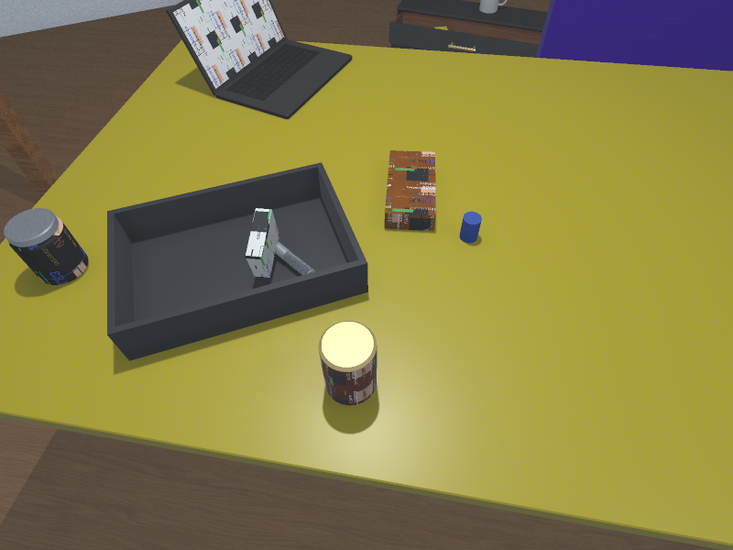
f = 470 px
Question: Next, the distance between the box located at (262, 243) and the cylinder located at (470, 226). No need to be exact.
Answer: 35 centimetres

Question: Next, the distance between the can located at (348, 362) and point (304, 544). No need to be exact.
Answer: 95 centimetres

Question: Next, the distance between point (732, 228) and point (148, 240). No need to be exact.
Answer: 106 centimetres

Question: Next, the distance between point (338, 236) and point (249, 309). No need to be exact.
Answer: 22 centimetres

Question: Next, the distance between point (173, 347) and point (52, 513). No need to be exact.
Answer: 103 centimetres

